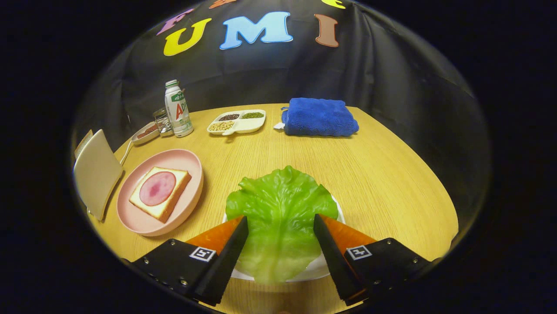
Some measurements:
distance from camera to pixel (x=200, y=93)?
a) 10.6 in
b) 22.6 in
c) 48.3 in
b
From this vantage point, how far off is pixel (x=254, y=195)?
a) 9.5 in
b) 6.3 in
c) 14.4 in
b
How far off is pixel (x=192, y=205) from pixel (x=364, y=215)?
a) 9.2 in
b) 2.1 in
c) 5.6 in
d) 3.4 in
a
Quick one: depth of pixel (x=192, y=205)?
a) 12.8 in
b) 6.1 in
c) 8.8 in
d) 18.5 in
b
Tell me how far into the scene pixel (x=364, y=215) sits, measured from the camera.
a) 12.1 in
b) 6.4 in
b
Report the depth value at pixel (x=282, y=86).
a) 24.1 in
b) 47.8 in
a
